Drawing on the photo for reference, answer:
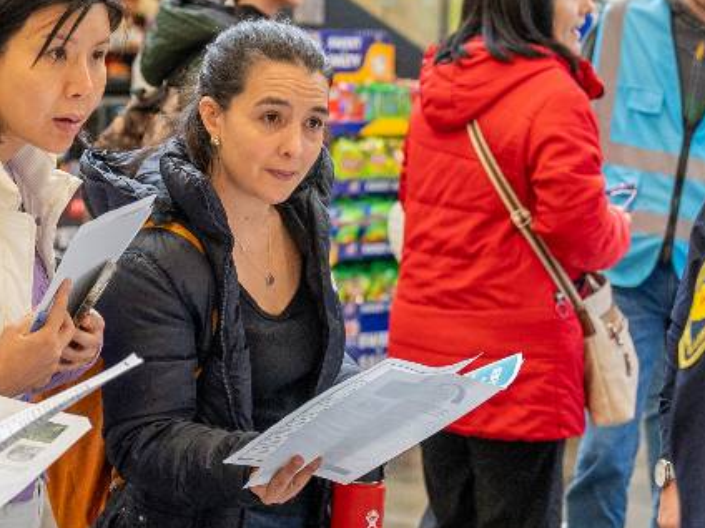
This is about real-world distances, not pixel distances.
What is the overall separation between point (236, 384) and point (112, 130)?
2.08 m

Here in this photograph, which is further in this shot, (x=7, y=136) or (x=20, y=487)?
(x=7, y=136)

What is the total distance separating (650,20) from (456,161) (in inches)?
33.9

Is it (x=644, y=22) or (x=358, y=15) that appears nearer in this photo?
(x=644, y=22)

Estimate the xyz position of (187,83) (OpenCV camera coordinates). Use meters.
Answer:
(-0.38, -0.41, 4.67)

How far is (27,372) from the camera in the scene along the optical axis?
2.63 metres

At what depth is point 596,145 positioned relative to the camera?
4.42 metres

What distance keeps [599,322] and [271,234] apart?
1.70 meters

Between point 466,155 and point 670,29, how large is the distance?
866 mm

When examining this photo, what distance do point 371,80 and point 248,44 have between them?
5081 millimetres

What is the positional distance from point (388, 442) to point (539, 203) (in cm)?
189

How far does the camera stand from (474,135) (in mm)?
4449

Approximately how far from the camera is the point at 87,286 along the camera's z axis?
2.64 metres

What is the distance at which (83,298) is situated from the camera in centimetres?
266

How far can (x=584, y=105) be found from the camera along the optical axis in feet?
14.4

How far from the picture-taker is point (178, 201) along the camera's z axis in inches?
112

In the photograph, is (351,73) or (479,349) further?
(351,73)

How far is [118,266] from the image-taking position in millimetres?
2838

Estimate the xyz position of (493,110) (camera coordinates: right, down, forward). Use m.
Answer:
(0.30, -0.33, 4.43)

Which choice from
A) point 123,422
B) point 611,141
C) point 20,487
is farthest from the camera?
point 611,141

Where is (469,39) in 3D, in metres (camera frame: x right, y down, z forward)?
(0.26, -0.50, 4.55)

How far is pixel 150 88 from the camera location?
16.5 feet

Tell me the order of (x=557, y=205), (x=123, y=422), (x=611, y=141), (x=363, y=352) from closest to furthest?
(x=123, y=422), (x=557, y=205), (x=611, y=141), (x=363, y=352)
